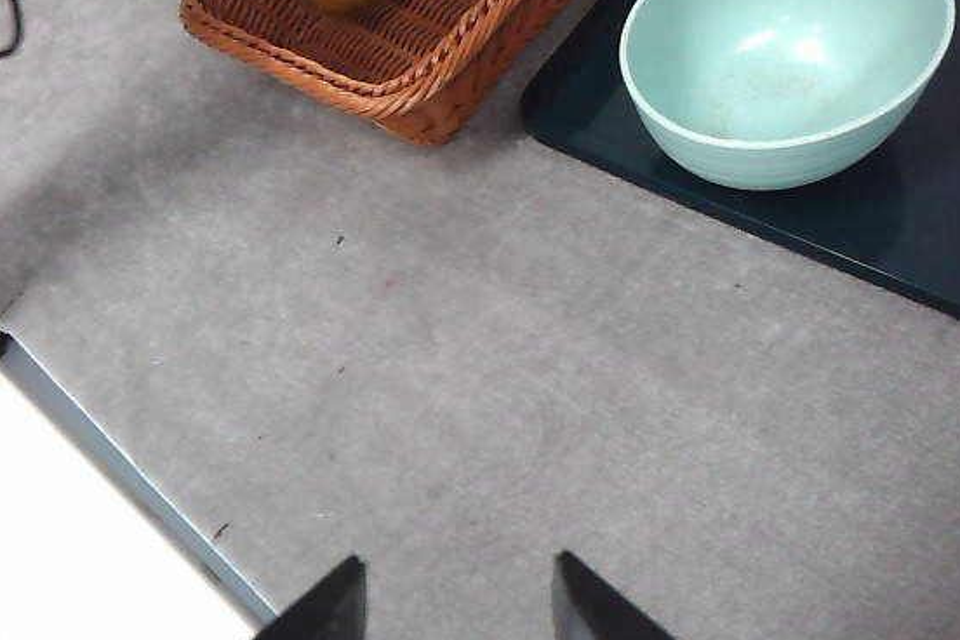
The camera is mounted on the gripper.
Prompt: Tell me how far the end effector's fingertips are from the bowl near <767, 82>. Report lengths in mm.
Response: 321 millimetres

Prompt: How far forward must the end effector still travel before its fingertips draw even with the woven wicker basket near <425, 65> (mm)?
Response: 273 millimetres

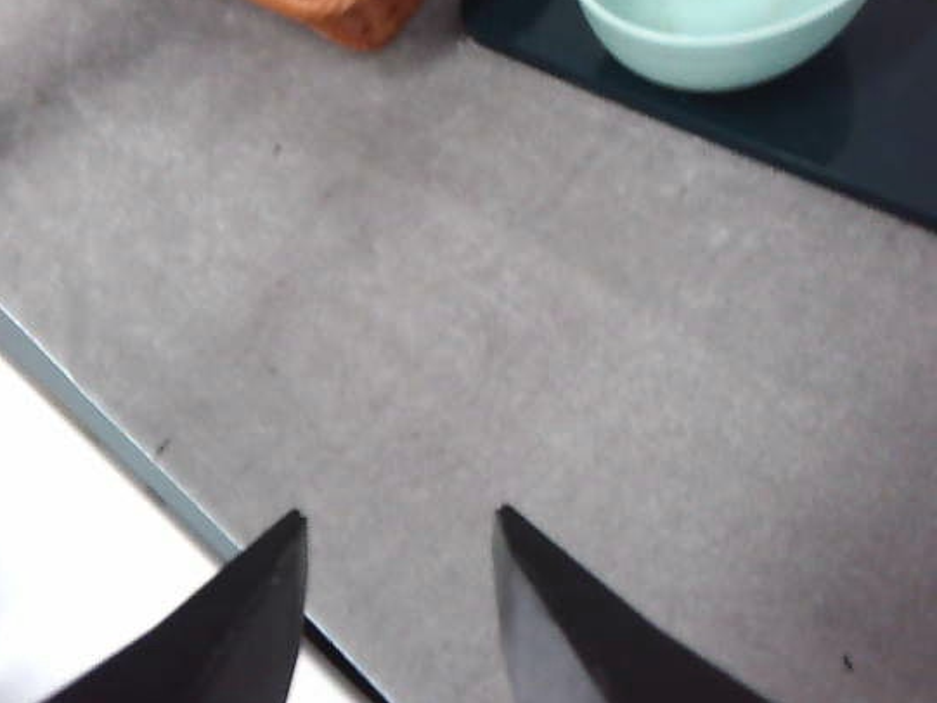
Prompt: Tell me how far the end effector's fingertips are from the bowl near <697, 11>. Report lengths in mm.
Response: 311 millimetres

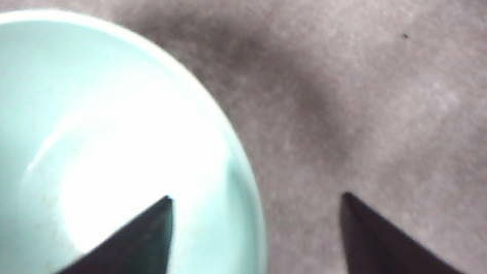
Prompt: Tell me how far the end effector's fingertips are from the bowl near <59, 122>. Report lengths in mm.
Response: 82 millimetres

